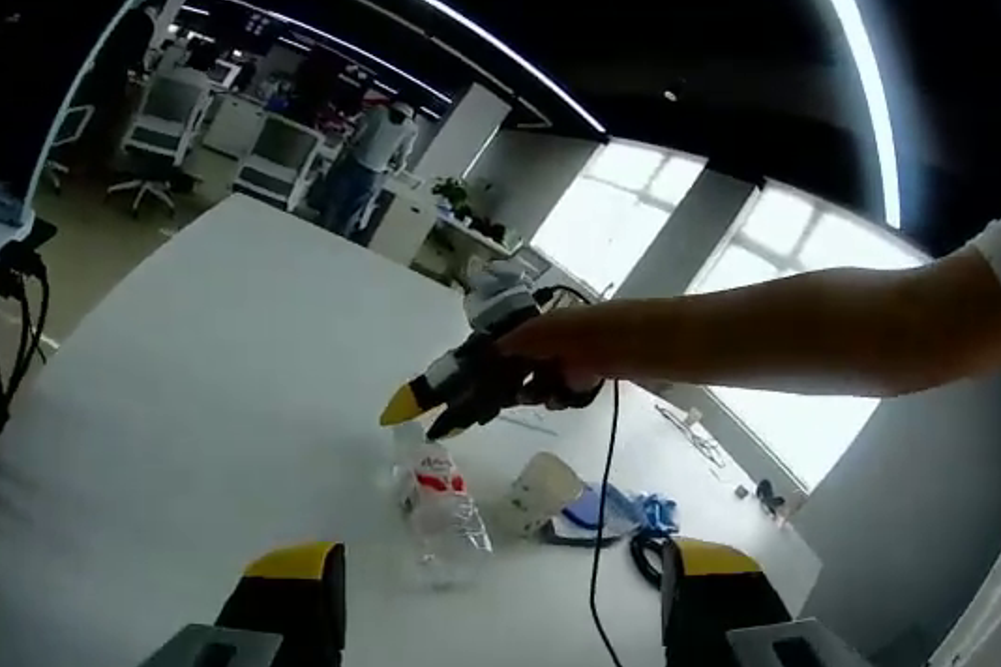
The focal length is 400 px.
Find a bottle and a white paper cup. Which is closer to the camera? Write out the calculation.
Bottle: at (452, 546), depth ≈ 29.9 cm
White paper cup: at (550, 484), depth ≈ 39.0 cm
Comparison: 29.9 < 39.0
Answer: bottle
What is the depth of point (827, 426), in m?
1.811
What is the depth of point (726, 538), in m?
0.777
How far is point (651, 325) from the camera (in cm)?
28.8
